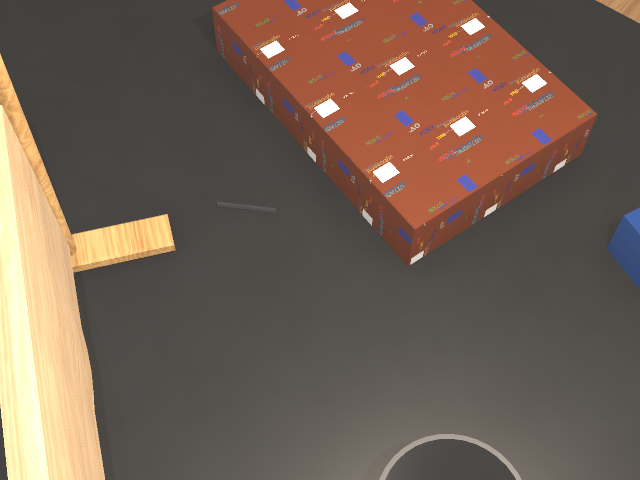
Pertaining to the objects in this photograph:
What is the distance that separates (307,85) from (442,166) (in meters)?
0.131

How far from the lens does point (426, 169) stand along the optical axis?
736mm

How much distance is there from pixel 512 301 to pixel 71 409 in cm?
37.1

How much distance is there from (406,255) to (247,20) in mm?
246

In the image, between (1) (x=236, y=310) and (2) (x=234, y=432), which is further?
(1) (x=236, y=310)

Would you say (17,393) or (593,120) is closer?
(17,393)

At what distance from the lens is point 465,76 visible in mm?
785

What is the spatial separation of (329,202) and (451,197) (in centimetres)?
11.1

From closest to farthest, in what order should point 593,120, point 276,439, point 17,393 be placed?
point 17,393 → point 276,439 → point 593,120

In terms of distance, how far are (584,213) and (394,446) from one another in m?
0.256

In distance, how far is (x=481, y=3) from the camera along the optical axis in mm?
906

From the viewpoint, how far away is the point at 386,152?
744 millimetres

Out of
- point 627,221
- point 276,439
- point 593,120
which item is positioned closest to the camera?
point 276,439

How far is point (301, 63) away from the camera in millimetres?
790

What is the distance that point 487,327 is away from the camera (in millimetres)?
729

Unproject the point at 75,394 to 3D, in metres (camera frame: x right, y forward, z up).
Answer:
(-0.132, 0.519, -0.083)

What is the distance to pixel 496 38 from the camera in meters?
0.808

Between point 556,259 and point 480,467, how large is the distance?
23.7cm

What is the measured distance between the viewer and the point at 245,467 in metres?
0.669

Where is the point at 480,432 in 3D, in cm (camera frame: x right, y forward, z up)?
(11.4, 68.5, -13.7)

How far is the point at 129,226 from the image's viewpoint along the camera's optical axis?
0.757 meters

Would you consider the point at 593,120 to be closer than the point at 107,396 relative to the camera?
No

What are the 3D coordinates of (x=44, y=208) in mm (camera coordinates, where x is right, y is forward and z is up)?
(-162, 567, 19)
